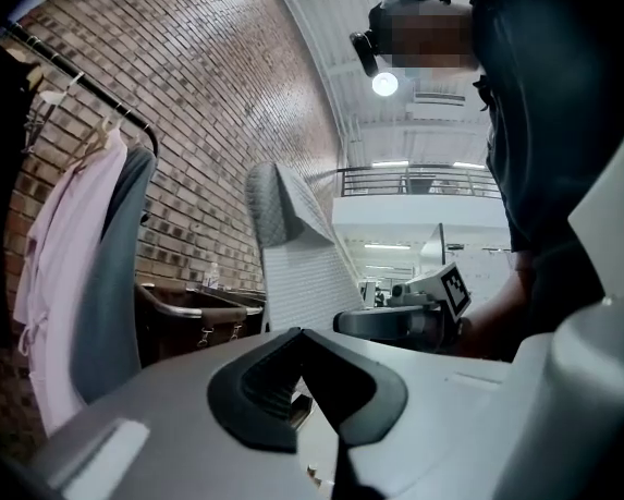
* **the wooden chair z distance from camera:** Wooden chair not found
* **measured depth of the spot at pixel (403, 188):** 3.3 m
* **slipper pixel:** (295, 258)
